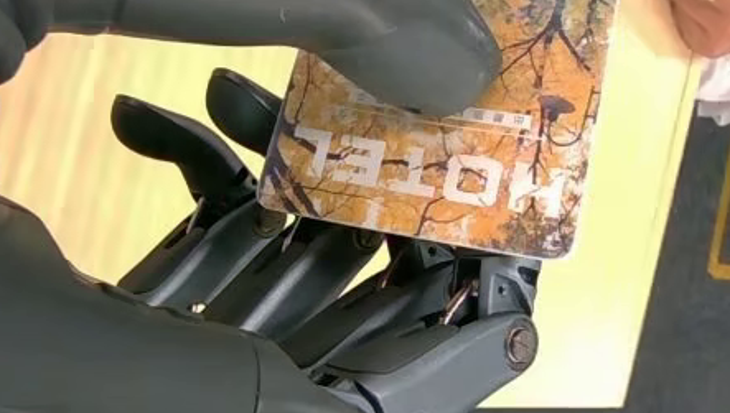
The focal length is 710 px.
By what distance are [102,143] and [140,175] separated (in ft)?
0.061

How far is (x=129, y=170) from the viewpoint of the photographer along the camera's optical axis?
0.301 metres

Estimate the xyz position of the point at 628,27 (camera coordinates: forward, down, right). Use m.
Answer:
(0.435, -0.116, 0.170)

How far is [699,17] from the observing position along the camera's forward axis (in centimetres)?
43.4

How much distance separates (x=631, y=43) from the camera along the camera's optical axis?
0.439m

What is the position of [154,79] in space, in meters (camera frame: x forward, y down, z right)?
(0.299, -0.051, -0.083)

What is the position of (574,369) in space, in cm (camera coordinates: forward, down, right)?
(46.2, 10.9, 14.1)

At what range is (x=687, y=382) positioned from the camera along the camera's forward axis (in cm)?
164.2

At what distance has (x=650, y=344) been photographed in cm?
155.5

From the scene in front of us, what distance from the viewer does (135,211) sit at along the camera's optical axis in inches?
12.00

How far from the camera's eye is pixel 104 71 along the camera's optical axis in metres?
0.290

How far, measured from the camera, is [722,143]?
159.2 centimetres

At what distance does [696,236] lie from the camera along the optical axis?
159.2cm
